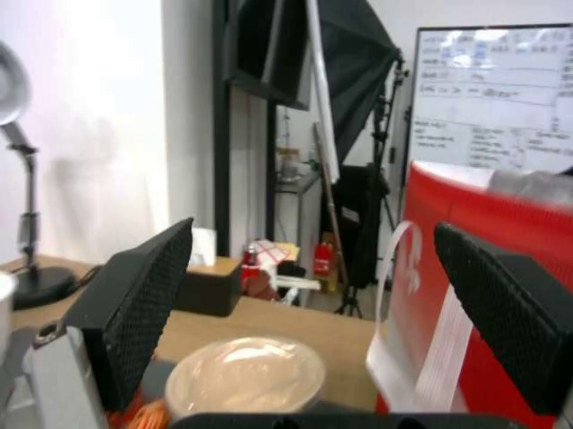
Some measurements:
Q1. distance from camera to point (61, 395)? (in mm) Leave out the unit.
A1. 61

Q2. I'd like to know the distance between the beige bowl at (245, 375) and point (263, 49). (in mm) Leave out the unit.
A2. 666

